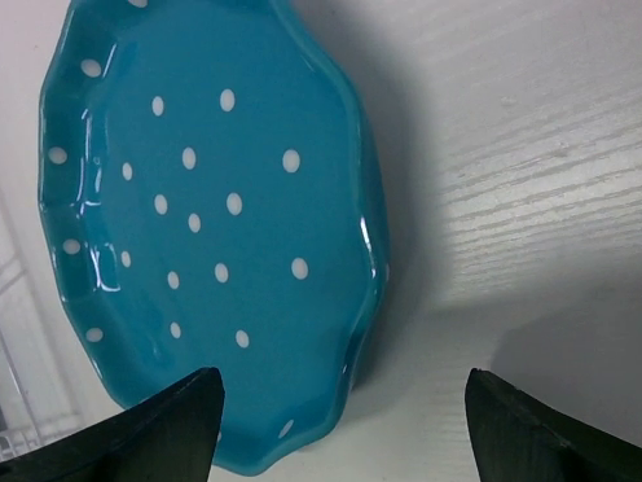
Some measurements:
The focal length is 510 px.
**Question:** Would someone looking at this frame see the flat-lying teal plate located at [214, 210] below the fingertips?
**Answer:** No.

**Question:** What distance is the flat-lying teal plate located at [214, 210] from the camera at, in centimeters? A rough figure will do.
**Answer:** The flat-lying teal plate located at [214, 210] has a depth from the camera of 20 cm.

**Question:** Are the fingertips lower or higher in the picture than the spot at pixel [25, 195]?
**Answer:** The fingertips are lower in the picture.

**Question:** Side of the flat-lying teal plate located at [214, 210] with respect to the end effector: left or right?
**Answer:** The flat-lying teal plate located at [214, 210] is positioned to the gripper's left.

